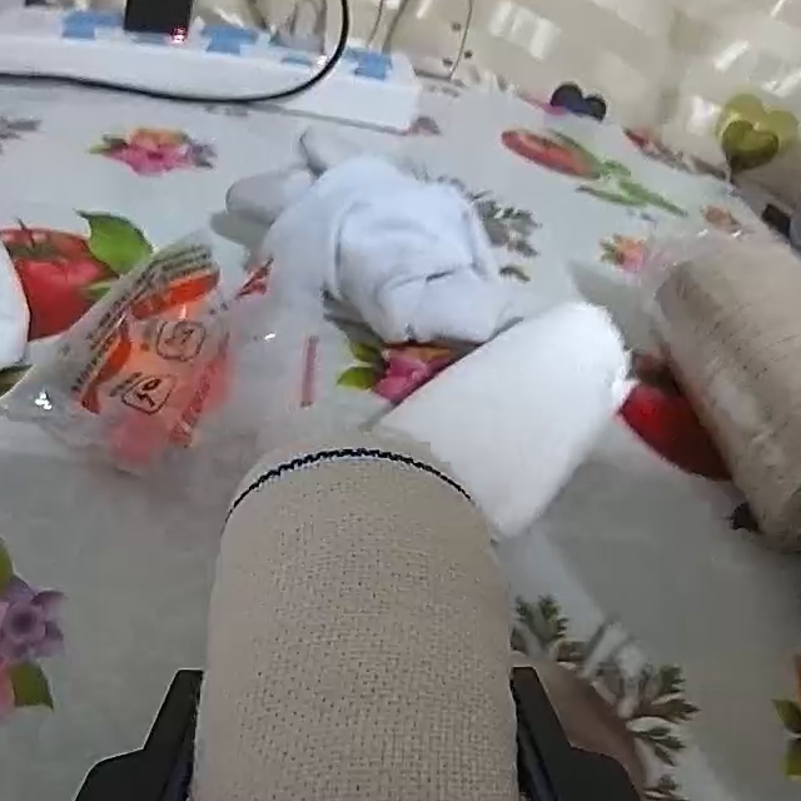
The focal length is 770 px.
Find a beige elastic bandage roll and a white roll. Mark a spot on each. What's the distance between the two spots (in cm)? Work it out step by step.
Beige elastic bandage roll: pixel (358, 706), depth ≈ 8.7 cm
White roll: pixel (515, 418), depth ≈ 22.2 cm
Difference across the image ≈ 6.6 cm
Depth difference = 22.2 − 8.7 = 13.5 cm
Total distance = √(difference across the image² + depth difference²) = √(6.6² + 13.5²) = 15.0 cm
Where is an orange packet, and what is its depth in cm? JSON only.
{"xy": [152, 368], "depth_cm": 19.0}
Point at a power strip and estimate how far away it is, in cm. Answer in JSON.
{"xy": [202, 55], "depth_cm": 36.5}
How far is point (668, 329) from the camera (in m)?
0.267
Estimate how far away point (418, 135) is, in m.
0.411
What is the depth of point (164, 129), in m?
0.338
